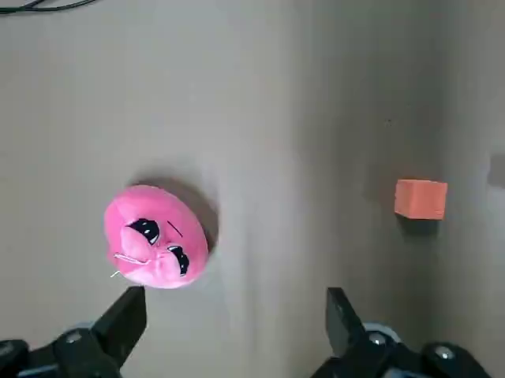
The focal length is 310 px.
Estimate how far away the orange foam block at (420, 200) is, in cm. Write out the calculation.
Real size ≈ 6.6 cm
Edges: (419, 218), (422, 180)
Size in the image = √((422 − 419)² + (218 − 180)²) = 38 px
Distance from the camera = focal length × real size ÷ size in the image = 310 × 6.6 ÷ 38 = 53.8 cm
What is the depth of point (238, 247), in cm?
59.7
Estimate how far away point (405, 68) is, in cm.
54.0
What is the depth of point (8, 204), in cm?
59.3
